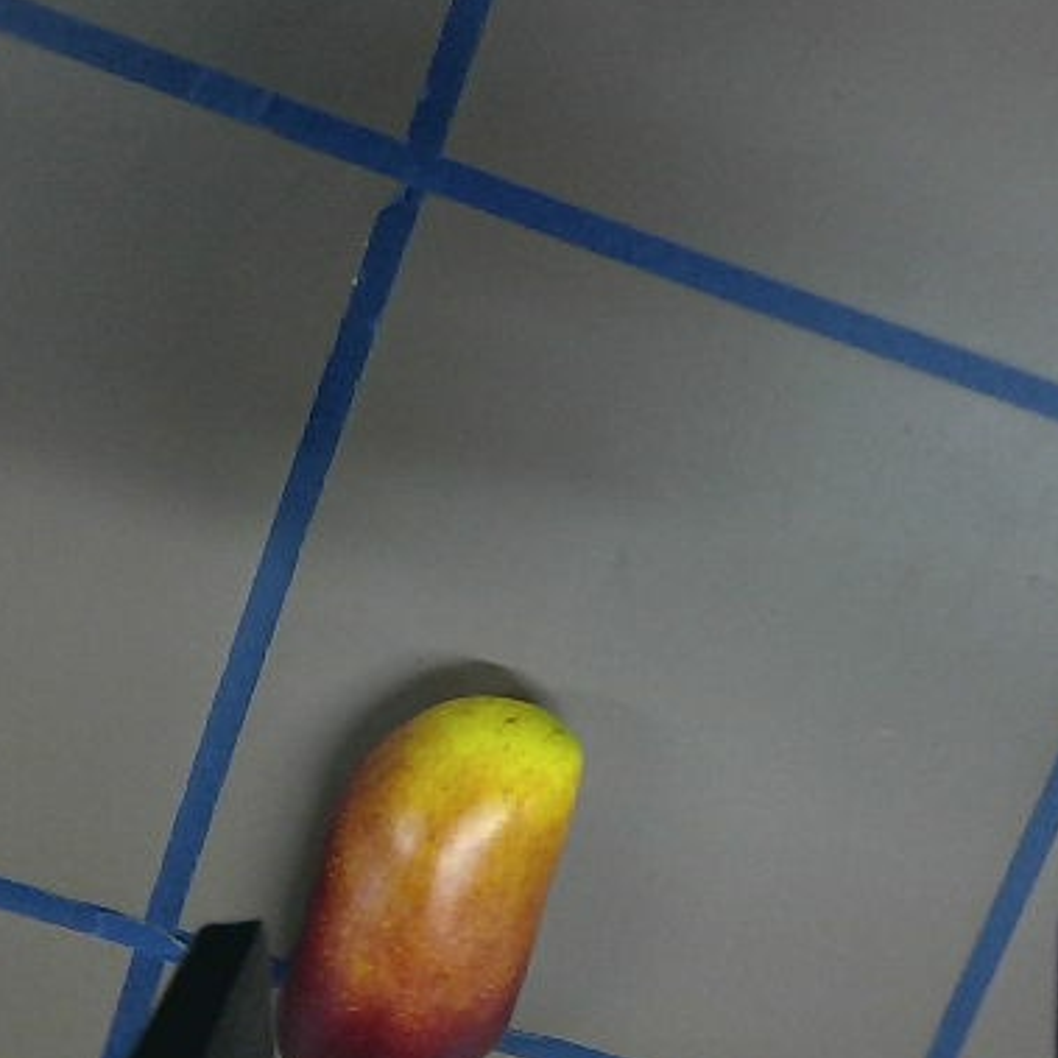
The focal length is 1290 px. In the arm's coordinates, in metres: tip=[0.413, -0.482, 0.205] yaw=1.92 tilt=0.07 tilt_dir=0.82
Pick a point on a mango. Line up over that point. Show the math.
Mango: at (450, 824)
Spot straight below the gripper: (579, 557)
Gap right in the image ≈ -0.035 m
Gap up in the image ≈ -0.055 m
Image right, in the arm's axes = (cos(yaw), sin(yaw)) = (cos(1.92), sin(1.92)) = (-0.342, 0.940)
Image up, in the arm's axes = (-sin(yaw), cos(yaw)) = (-0.940, -0.342)
Move = gap right · image right + gap up · image up = -0.035 · (-0.342, 0.940) + (-0.055) · (-0.940, -0.342) = (0.064, -0.014) m
Goal = tip + move = (0.413, -0.482) + (0.064, -0.014) = (0.477, -0.496) m
Distance to move = √(0.064² + (-0.014)²) = 0.066 m
Lined up to begin with (within 0.02 m)? 0.066 ≥ 0.02, so no
